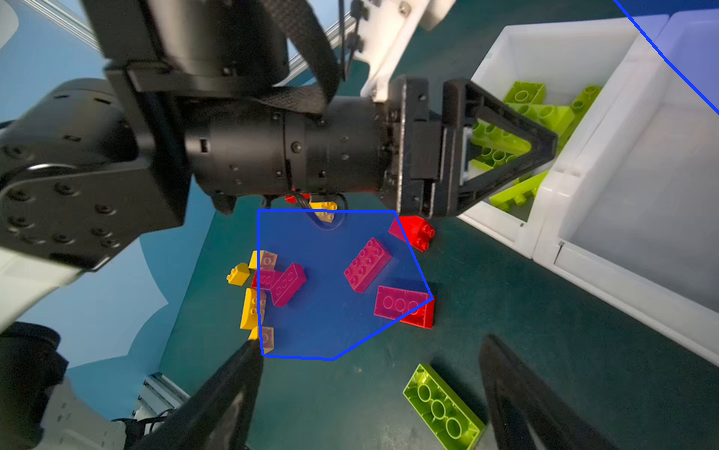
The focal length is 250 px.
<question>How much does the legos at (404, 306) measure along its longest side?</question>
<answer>Approximately 68 mm.</answer>
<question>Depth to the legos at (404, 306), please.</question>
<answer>Approximately 286 mm.</answer>
